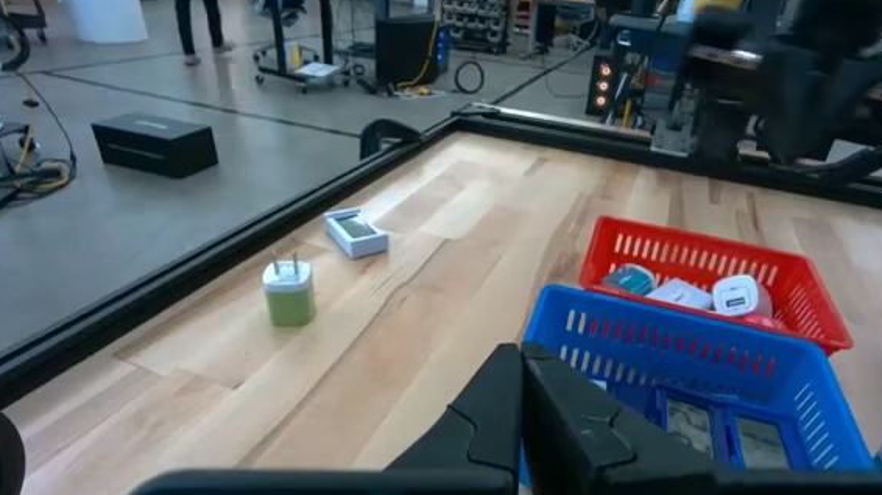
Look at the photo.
The actual length of the dark rectangle at pixel (148, 143) is close to 24.6 inches.
Of the white charger at pixel (740, 294) and the blue tray at pixel (636, 344), the one with the larger depth is the white charger.
Comparing how far the red tray at pixel (692, 256) and the dark rectangle at pixel (148, 143) are from the camera, the farther is the dark rectangle.
